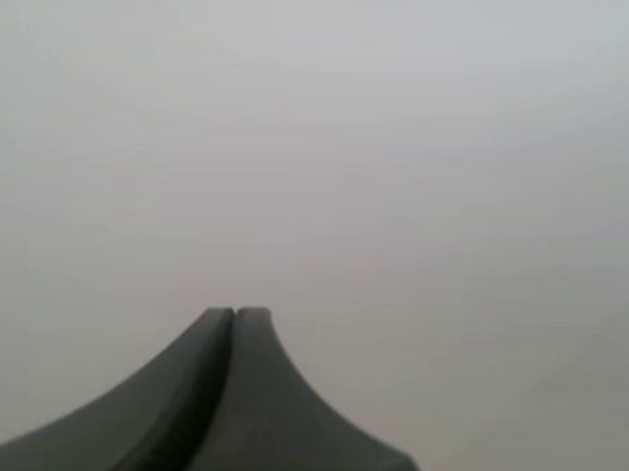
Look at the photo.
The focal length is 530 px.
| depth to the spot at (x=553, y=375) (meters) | 0.51 |
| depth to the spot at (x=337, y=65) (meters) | 0.49 |
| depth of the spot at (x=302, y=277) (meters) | 0.50 |
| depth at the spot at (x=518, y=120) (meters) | 0.49 |
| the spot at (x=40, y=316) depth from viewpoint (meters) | 0.50 |
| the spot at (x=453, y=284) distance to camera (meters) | 0.51 |
